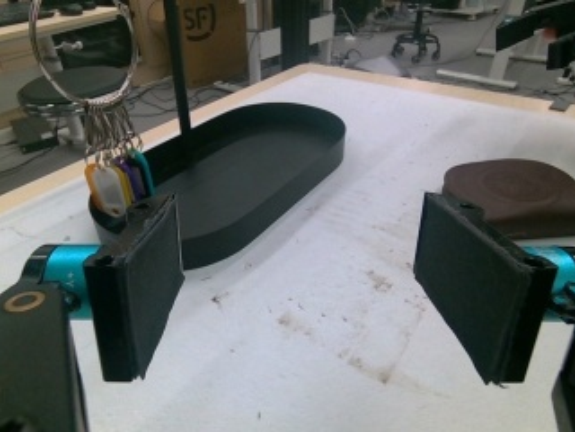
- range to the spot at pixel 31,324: 0.06 metres.
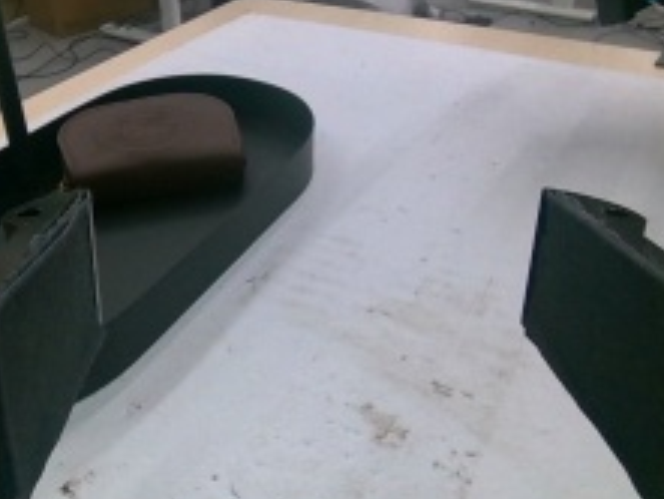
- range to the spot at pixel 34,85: 2.07 metres.
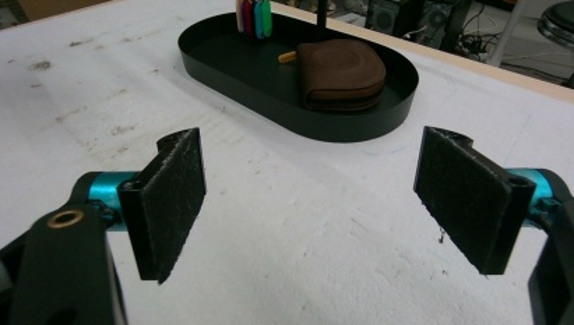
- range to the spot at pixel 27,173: 0.25 metres.
